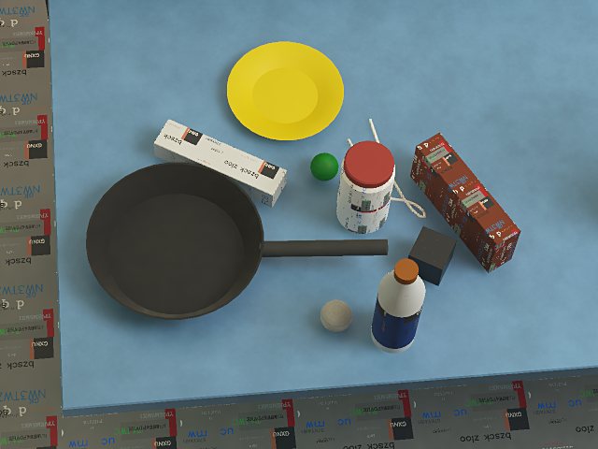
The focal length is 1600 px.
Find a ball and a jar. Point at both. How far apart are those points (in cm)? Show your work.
Ball: pixel (335, 315), depth: about 212.0 cm
Jar: pixel (365, 187), depth: about 211.1 cm
Difference in the image plane: about 17.4 cm
Depth difference = 212.0 - 211.1 = 0.9 cm
Distance = sqrt(difference in the image plane^2 + depth difference^2) = sqrt(17.4^2 + 0.9^2) = 17.4 cm
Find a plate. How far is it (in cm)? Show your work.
Position in the image: (285, 91)
Edge pixels: (227, 91), (343, 91)
Size in the image = 343 - 227 = 116 px
Actual size: about 16.7 cm
Distance from the camera = focal length * actual size / size in the image = 1600 * 16.7 / 116 = 230.3 cm
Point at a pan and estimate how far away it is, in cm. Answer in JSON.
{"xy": [187, 241], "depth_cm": 220.5}
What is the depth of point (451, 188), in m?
2.168
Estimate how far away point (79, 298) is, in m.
2.163
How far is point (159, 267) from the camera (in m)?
2.184
